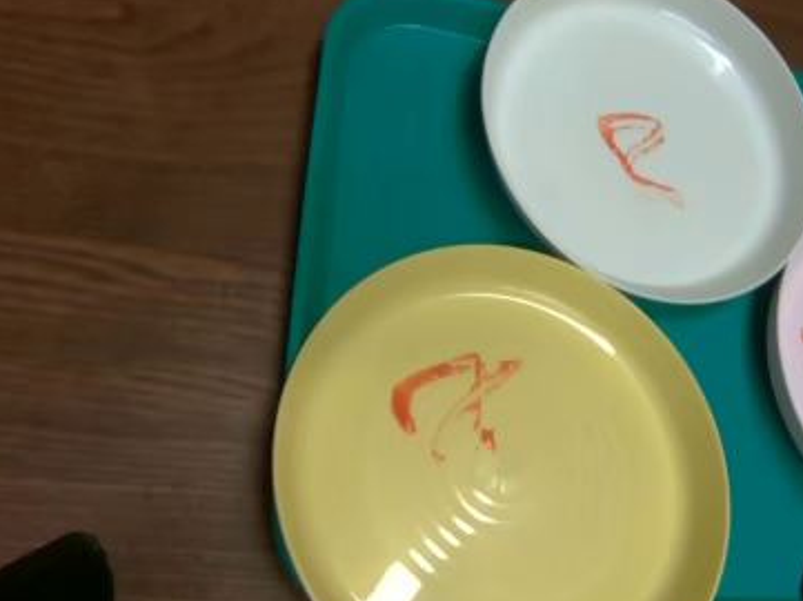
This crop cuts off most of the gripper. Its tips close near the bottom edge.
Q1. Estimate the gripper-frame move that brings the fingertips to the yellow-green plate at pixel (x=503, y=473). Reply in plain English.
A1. Go 0.019 m right, 0.114 m down and 0.165 m forward.

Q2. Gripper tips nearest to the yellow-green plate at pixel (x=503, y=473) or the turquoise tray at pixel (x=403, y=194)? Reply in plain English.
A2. The yellow-green plate, it's closer.

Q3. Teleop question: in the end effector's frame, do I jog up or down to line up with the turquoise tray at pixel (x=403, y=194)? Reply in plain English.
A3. To aim directly at the turquoise tray at pixel (x=403, y=194), the end effector must shift, in its own frame, down.

